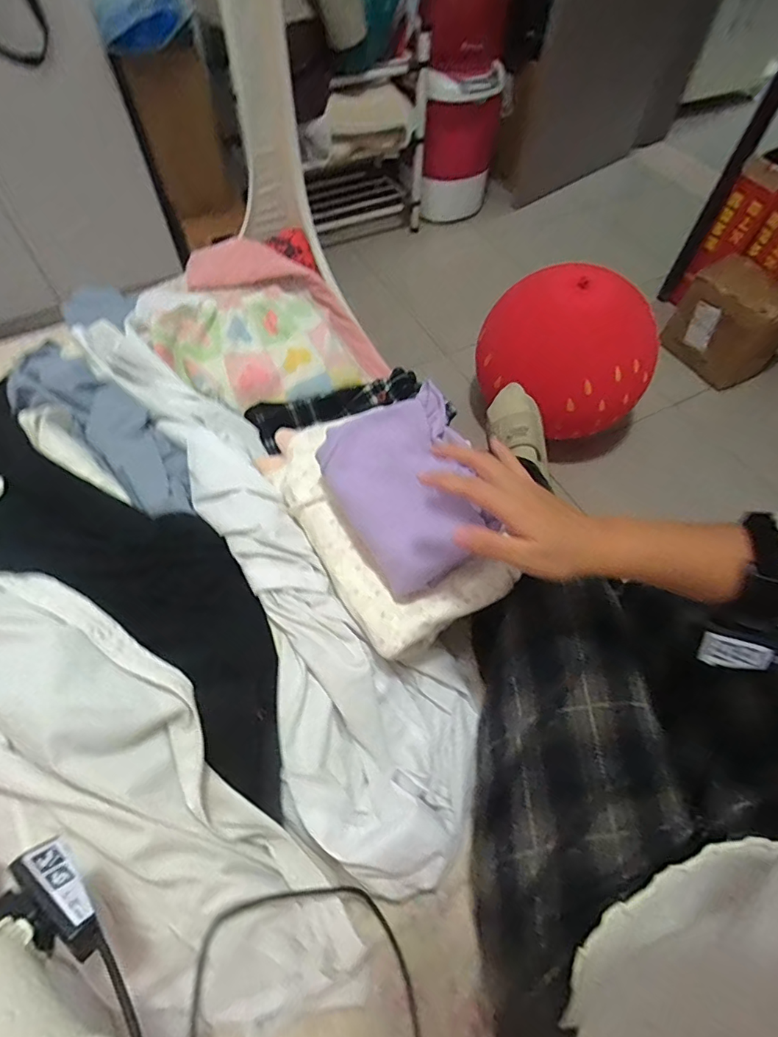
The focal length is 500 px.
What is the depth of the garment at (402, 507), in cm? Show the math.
Edge pixels: (356, 414), (434, 587)
True span ≈ 19.4 cm
Span in pixels = sqrt((434 - 356)^2 + (587 - 414)^2) = 190 px
Depth = focal length * true span / span in pixels = 500 * 19.4 / 190 = 51.1 cm
